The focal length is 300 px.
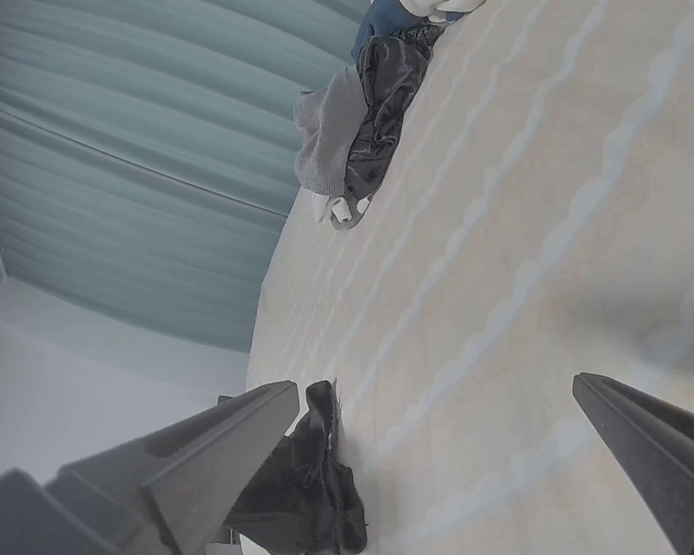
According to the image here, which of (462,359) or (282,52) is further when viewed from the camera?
(282,52)

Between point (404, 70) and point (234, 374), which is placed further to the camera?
point (234, 374)

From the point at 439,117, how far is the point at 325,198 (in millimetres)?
208

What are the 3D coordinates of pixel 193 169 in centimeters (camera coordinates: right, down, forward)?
(-92.7, -59.4, 169.1)

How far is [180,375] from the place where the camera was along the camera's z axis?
2.544 metres

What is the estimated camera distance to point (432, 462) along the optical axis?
191 millimetres

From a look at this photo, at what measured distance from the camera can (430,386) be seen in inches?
8.35

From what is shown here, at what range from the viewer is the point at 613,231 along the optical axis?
10.2 cm

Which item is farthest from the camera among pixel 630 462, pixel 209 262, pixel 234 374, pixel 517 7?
pixel 234 374

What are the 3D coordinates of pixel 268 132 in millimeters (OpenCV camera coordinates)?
(-462, -767, 1569)

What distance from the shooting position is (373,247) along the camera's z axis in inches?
14.66

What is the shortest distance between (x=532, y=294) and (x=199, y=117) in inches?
72.17

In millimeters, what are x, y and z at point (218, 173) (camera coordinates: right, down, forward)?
(-775, -578, 1719)

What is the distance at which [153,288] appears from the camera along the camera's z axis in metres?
2.323

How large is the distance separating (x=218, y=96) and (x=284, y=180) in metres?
0.595

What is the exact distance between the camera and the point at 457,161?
0.238m

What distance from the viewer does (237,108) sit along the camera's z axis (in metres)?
1.464

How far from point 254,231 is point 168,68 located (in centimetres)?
108.7

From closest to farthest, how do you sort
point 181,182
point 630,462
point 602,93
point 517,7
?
1. point 630,462
2. point 602,93
3. point 517,7
4. point 181,182

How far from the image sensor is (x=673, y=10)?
0.189ft

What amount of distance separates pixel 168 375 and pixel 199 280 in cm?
94.1

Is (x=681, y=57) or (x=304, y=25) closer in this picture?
(x=681, y=57)

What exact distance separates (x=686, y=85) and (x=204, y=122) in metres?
1.877
